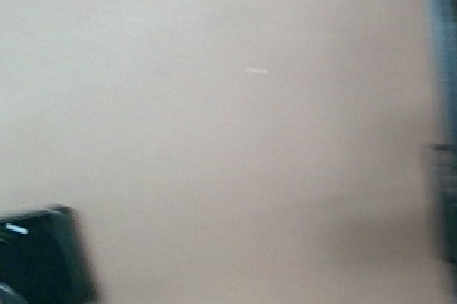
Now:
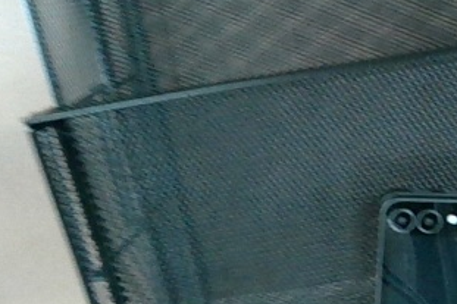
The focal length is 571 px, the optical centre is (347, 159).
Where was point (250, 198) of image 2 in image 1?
out of view
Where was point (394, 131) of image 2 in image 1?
out of view
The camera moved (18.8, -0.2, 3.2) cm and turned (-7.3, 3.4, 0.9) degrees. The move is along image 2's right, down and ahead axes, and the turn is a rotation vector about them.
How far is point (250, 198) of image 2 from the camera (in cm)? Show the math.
Same point in image 1: out of view, so can't triangulate
Estimated depth ≈ 41.9 cm
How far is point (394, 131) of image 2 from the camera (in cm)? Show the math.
Same point in image 1: out of view, so can't triangulate
Estimated depth ≈ 40.7 cm
